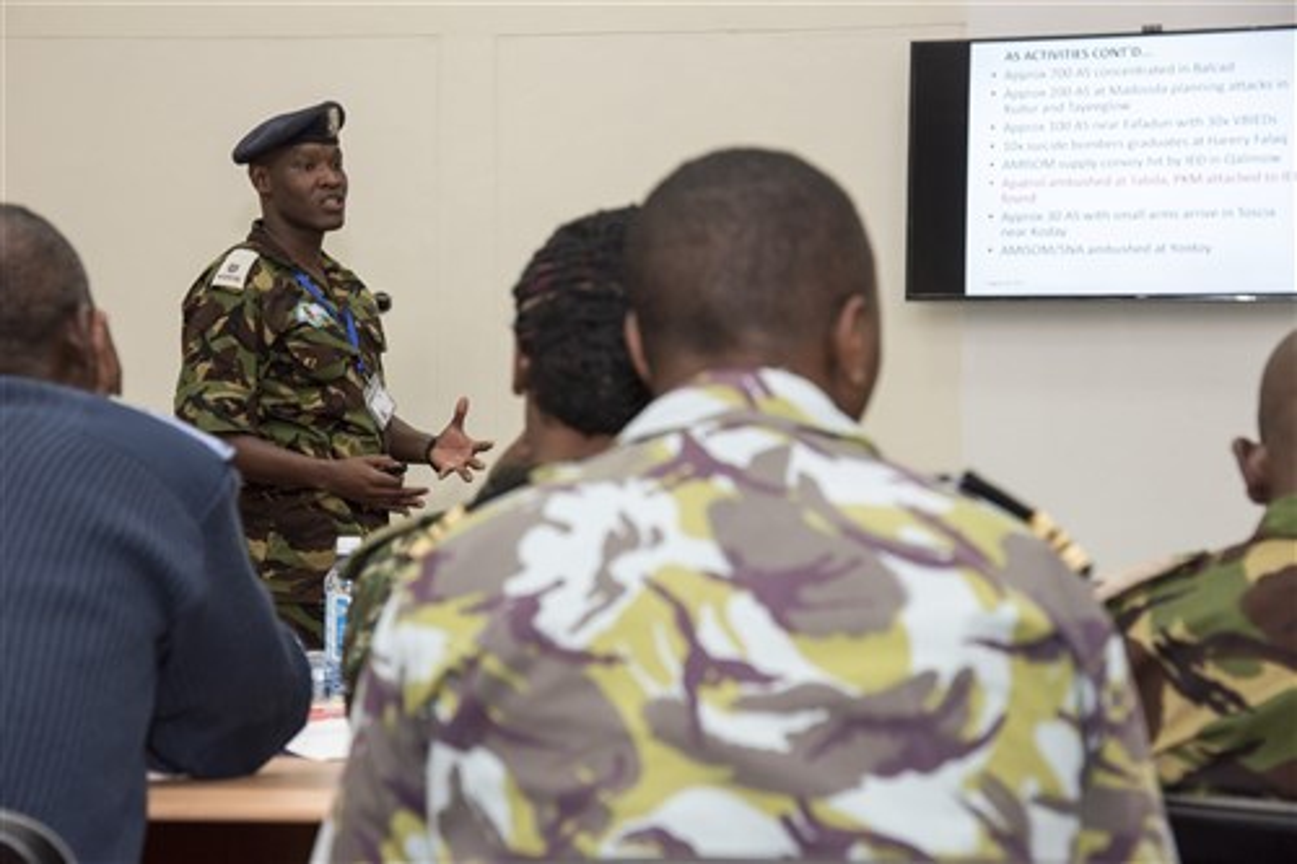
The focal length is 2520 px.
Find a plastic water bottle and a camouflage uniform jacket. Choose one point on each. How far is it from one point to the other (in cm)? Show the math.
Plastic water bottle: pixel (335, 613), depth ≈ 310.9 cm
Camouflage uniform jacket: pixel (745, 665), depth ≈ 167.9 cm
Gap in the image plane ≈ 45.6 cm
Depth gap = 310.9 - 167.9 = 143.0 cm
Total distance = √(gap in the image plane² + depth gap²) = √(45.6² + 143.0²) = 150.1 cm
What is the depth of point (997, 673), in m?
1.692
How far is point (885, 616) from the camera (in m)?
1.680
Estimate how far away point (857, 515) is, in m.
1.710
